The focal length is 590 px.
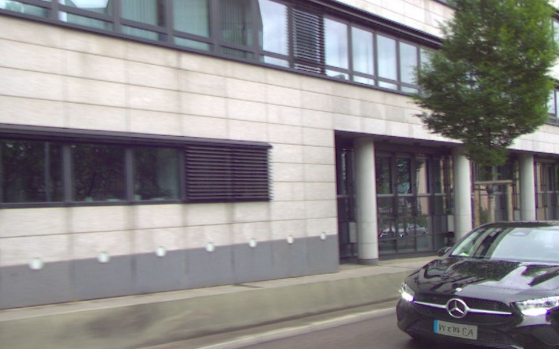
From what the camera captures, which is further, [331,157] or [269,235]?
[331,157]

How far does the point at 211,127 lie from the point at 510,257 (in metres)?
7.94

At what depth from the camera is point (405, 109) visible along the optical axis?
2107 centimetres

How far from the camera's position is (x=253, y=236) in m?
14.8

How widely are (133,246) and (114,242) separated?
0.52 metres

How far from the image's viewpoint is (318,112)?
17.3m

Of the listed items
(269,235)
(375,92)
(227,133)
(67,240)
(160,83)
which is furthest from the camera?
(375,92)

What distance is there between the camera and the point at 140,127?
12.3m

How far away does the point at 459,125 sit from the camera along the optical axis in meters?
16.2

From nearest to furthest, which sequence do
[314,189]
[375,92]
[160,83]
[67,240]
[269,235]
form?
[67,240]
[160,83]
[269,235]
[314,189]
[375,92]

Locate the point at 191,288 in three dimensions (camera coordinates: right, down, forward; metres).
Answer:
(-1.92, 2.43, 12.75)

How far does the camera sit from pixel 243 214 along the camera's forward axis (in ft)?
47.9

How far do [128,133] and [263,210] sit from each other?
460cm

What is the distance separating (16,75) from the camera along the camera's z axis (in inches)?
399

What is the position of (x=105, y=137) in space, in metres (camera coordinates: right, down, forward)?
(-3.46, -0.72, 11.33)

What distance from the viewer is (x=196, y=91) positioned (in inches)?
536

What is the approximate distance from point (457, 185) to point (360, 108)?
9.16 metres

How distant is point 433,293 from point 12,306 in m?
7.01

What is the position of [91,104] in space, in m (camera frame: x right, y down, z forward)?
(-3.73, -1.36, 11.33)

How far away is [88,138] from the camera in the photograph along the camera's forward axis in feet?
36.3

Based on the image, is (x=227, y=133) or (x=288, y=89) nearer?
(x=227, y=133)

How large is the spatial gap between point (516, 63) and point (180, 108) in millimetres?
7862

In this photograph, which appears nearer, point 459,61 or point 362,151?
point 459,61
